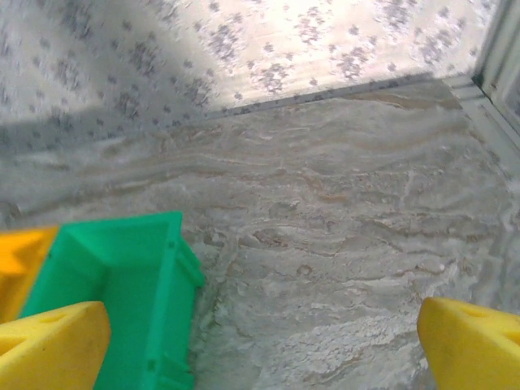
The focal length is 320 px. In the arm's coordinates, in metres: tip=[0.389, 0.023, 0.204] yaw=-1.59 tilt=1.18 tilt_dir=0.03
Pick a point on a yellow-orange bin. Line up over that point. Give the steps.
Yellow-orange bin: at (18, 260)
Spot straight below the gripper: below the image
Gap right in the image: about -0.277 m
Gap up in the image: about 0.138 m
Image right, in the arm's axes = (cos(yaw), sin(yaw)) = (cos(-1.59), sin(-1.59)) = (-0.019, -1.000)
Image up, in the arm's axes = (-sin(yaw), cos(yaw)) = (1.000, -0.019)
Move = gap right * image right + gap up * image up = -0.277 * (-0.019, -1.000) + 0.138 * (1.000, -0.019) = (0.143, 0.274) m
Goal = tip + move = (0.389, 0.023) + (0.143, 0.274) = (0.532, 0.297) m
Length of the move = sqrt(0.143^2 + 0.274^2) = 0.309 m
Lined up to begin with (within 0.02 m)? 0.309 >= 0.02, so no
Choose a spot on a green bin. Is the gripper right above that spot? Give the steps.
Green bin: at (175, 268)
Spot straight below the gripper: below the image
Gap right in the image: about -0.088 m
Gap up in the image: about 0.093 m
Image right, in the arm's axes = (cos(yaw), sin(yaw)) = (cos(-1.59), sin(-1.59)) = (-0.019, -1.000)
Image up, in the arm's axes = (-sin(yaw), cos(yaw)) = (1.000, -0.019)
Move = gap right * image right + gap up * image up = -0.088 * (-0.019, -1.000) + 0.093 * (1.000, -0.019) = (0.095, 0.086) m
Goal = tip + move = (0.389, 0.023) + (0.095, 0.086) = (0.484, 0.109) m
Length of the move = sqrt(0.095^2 + 0.086^2) = 0.128 m
Lined up (within 0.02 m)? 0.128 >= 0.02, so no
